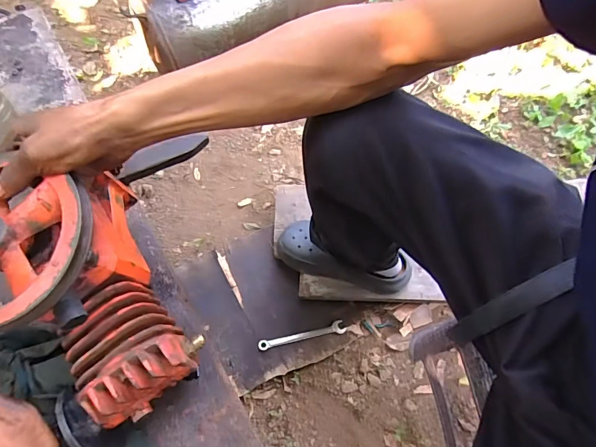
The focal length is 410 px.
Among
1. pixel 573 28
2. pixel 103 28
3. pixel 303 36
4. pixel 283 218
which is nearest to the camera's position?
pixel 573 28

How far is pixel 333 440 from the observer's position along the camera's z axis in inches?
31.06

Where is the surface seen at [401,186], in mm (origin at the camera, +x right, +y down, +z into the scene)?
(103, -37, 417)

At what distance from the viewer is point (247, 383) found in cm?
81.7

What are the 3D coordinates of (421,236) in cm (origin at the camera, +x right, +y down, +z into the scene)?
(12.9, 1.4, 43.6)

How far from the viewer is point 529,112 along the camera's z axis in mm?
1119

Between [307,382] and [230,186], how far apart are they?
0.530 meters

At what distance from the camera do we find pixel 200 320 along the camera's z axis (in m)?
0.868

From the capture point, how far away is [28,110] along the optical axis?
0.627 metres

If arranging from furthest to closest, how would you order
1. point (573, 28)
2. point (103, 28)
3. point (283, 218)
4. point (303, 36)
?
point (103, 28)
point (283, 218)
point (303, 36)
point (573, 28)

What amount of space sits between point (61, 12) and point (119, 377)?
5.183ft

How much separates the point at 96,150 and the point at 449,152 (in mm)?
322

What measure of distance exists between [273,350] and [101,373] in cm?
53.7

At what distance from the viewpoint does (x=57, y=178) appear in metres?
0.323

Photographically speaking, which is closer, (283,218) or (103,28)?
(283,218)

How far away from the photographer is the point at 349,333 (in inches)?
34.56

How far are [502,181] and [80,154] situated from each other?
386mm

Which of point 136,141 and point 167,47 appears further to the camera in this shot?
point 167,47

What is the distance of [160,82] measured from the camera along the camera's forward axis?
332 millimetres

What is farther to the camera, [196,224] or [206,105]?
[196,224]

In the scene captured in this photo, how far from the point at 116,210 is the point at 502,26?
0.390m

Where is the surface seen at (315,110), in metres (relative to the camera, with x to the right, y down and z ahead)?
(0.015, -0.104, 0.377)

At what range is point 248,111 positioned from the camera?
14.12 inches
